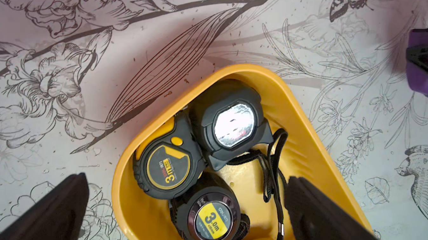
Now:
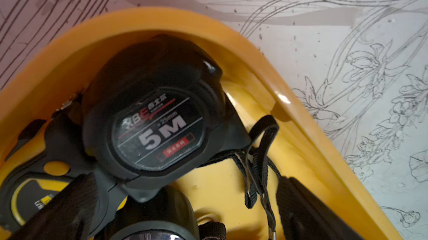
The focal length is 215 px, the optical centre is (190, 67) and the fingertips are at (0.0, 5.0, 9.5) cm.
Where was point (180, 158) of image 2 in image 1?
[241, 141]
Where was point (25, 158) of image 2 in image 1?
[161, 133]
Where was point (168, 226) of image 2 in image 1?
[226, 193]
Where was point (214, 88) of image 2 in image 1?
[260, 106]
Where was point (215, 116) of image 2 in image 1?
[259, 120]
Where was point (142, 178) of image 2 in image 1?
[221, 151]
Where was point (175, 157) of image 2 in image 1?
[238, 140]
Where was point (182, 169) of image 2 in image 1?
[241, 148]
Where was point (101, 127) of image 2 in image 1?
[211, 116]
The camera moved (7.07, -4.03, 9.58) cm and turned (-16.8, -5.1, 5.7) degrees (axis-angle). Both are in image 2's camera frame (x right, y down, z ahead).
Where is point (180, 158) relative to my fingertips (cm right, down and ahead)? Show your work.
Match in image 1: (241, 141)
Lens distortion: small
Without the rotation = (241, 141) rotated by (16.8, 5.1, -5.7) degrees = (262, 70)
Shift in y = 70 - 158 = -88 px
Pixels from centre = 70 - 67 = 3 px
Depth = (focal length * move down - pixels from centre * move ahead) / shift = (215 * (-4.03) - 3 * 9.58) / (-88) = (-866.45 - 28.74) / (-88) = -895.19 / (-88) = 10.2 cm
Right of the camera ~ -0.5 cm
Down from the camera ~ 4.1 cm
From the fingertips = (right, down, depth) - fingertips = (-0.5, 4.1, 10.2) - (0.0, 5.0, 9.5) = (-0.5, -0.9, 0.7) cm
Between the fingers? maybe
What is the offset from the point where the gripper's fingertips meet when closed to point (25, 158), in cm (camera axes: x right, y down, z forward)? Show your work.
Match in image 1: (161, 133)
Lens distortion: small
Without the rotation = (161, 133) rotated by (16.8, 5.1, -5.7) degrees = (185, 69)
Shift in x = 185 - 25 = 160 px
Pixels from centre = 185 - 190 = -5 px
Depth = (focal length * move right - pixels from centre * move ahead) / shift = (215 * 7.07 - (-5) * 9.58) / 160 = (1520.05 - (-47.9)) / 160 = 1567.95 / 160 = 9.8 cm
Right of the camera ~ -7.5 cm
Down from the camera ~ 3.9 cm
From the fingertips = (right, down, depth) - fingertips = (-7.5, 3.9, 9.8) - (0.0, 5.0, 9.5) = (-7.5, -1.1, 0.3) cm
Between the fingers? no
